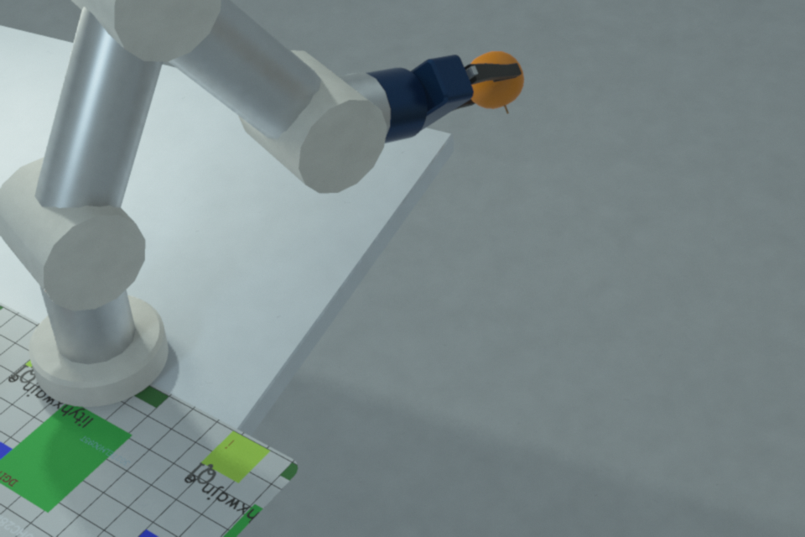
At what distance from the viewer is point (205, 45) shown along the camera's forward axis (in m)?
1.23

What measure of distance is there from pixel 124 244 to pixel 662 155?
1.87 m

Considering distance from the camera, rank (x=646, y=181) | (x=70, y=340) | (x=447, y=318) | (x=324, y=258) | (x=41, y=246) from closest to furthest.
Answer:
(x=41, y=246) → (x=70, y=340) → (x=324, y=258) → (x=447, y=318) → (x=646, y=181)

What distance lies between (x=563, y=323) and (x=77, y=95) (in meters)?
1.51

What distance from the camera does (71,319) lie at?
1.33m

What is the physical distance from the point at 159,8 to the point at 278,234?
17.09 inches

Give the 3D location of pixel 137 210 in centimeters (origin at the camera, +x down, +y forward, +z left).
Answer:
(-6.7, 160.2, 30.4)

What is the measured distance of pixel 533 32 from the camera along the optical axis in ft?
10.96

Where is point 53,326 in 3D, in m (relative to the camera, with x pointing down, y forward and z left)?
(0.057, 1.355, 0.339)

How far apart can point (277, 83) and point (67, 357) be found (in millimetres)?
346

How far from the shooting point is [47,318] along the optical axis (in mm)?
1420

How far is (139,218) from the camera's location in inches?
62.60

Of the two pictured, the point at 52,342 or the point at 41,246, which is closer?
the point at 41,246

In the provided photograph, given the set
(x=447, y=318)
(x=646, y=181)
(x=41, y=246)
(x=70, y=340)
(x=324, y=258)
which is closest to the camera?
(x=41, y=246)

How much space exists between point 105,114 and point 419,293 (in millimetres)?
1494

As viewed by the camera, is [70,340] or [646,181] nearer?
[70,340]

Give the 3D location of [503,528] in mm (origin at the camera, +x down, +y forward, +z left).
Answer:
(418, 2247, -163)

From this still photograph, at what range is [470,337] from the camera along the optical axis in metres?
2.58

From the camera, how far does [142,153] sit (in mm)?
1683

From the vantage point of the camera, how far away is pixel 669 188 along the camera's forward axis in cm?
287.6

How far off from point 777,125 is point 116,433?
2051 mm

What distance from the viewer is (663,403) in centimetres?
243.4
